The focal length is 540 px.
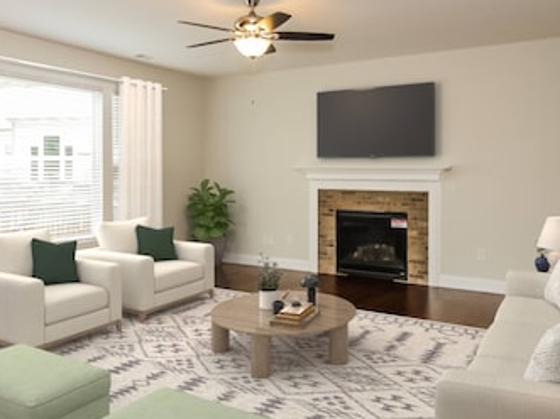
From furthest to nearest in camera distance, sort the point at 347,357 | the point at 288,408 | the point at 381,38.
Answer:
the point at 381,38 → the point at 347,357 → the point at 288,408

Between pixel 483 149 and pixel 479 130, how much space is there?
0.21 m

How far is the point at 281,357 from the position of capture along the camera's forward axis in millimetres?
4098

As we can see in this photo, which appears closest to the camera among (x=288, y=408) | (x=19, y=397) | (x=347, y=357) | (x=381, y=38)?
(x=19, y=397)

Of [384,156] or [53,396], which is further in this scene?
[384,156]

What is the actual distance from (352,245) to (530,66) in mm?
2965

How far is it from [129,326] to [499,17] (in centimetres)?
428

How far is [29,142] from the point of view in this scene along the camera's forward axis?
18.4 ft

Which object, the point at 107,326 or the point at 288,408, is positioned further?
the point at 107,326

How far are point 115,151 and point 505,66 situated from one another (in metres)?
4.59

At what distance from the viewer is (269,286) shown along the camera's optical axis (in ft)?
13.8

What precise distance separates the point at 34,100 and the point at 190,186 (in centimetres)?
267

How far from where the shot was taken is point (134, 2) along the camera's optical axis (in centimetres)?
422

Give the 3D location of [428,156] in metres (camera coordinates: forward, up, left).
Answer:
(6.33, 0.64, -1.74)

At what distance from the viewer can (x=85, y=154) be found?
20.5 feet

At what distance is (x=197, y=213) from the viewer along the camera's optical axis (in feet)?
24.5

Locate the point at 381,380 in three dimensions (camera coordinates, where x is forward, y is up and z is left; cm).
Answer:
(368, -111, -67)

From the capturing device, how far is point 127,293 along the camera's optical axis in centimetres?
498

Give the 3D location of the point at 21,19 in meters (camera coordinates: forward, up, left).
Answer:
(4.76, 1.73, 2.35)

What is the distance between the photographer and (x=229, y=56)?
248 inches

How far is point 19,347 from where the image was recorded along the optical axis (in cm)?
315

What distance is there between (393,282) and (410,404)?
10.9ft
